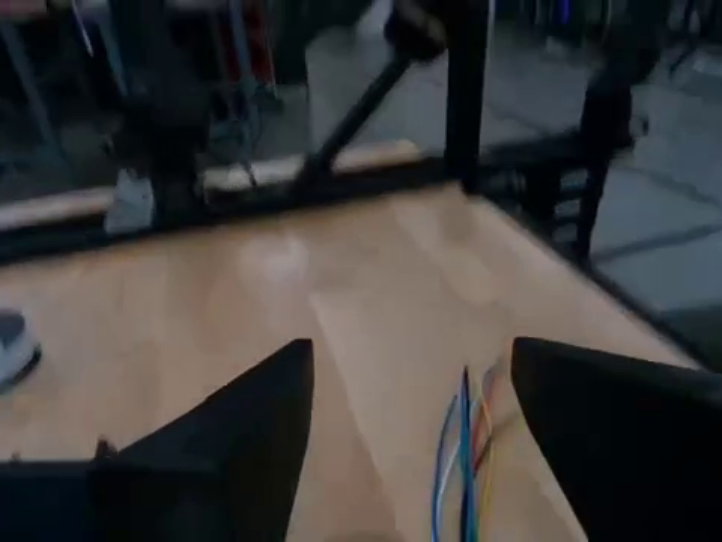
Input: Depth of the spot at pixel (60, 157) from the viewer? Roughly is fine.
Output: 2266 mm
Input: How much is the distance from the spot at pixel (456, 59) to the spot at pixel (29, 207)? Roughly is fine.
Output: 584 mm
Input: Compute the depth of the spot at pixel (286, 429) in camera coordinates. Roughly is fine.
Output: 76 mm
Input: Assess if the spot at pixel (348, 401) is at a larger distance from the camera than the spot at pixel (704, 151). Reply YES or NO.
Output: NO
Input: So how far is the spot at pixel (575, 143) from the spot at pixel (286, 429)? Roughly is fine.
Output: 719 mm
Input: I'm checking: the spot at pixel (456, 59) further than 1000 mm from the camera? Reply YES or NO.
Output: NO
